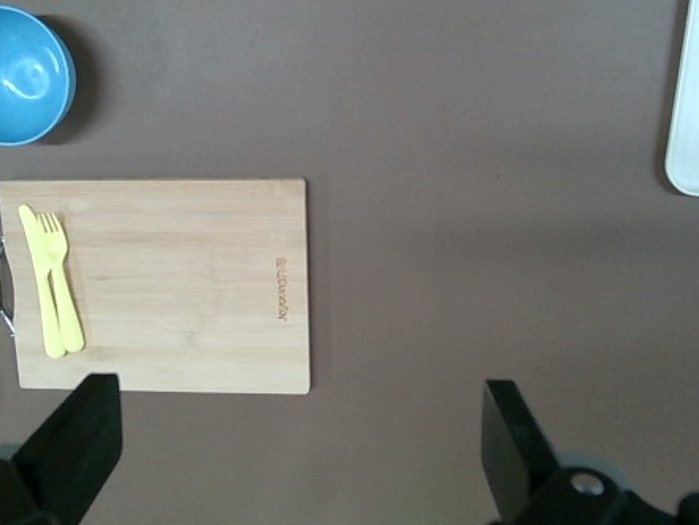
The span of the cutting board from edge to edge is 32.3 cm.
